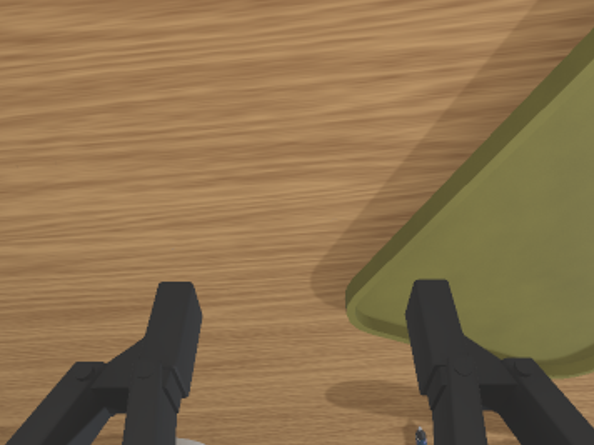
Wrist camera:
Q1. Tell me the distance between the point at (149, 280) and the point at (171, 154). (in millimeters) Return JSON.
A1. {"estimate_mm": 97}

Q2. Compared to the point at (219, 65), how much farther from the lens is the point at (468, 294)? (in millimeters) Return JSON.
A2. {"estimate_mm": 102}

Q3. How far away does the point at (571, 174) sit from the point where this was shot? (in millimeters) Return JSON.
A3. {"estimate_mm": 205}

Q4. The point at (194, 229) and the point at (486, 415): which of them is farther from the lens? Return JSON.
A4. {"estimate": "point at (486, 415)"}

Q5. Looking at this photo, would you say the point at (149, 280) is nearer to the camera than the point at (171, 154)? Return JSON.
A5. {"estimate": false}

